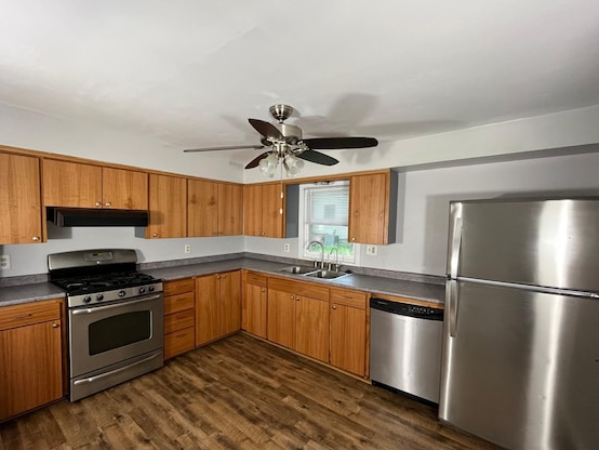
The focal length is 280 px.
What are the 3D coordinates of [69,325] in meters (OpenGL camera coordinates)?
(-1.91, -0.83, -2.24)

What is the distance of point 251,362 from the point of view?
3.05 m

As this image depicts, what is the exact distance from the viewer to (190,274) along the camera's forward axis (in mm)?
3216

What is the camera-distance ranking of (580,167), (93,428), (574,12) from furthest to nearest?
(580,167) → (93,428) → (574,12)

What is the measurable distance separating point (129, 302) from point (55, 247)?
916 mm

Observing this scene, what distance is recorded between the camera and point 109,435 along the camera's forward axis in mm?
1934

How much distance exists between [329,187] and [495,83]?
2163 millimetres

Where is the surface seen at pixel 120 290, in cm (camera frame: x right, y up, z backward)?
(-166, -61, -253)

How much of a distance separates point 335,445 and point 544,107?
111 inches

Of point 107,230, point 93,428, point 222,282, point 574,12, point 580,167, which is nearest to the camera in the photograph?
point 574,12

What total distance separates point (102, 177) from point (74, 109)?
68 cm

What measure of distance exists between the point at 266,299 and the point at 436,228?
209cm

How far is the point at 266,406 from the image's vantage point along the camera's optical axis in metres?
2.35

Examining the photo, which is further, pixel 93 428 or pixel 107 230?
pixel 107 230

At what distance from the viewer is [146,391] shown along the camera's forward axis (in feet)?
8.10

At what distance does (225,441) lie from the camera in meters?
1.95

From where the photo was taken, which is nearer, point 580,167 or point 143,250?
point 580,167

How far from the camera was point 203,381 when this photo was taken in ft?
8.72

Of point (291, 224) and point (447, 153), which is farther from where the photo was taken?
point (291, 224)

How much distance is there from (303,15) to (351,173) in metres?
2.12

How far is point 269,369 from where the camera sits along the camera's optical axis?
293 centimetres

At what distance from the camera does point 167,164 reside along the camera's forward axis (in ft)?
10.9

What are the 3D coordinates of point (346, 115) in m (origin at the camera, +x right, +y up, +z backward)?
(0.36, 0.86, -2.29)
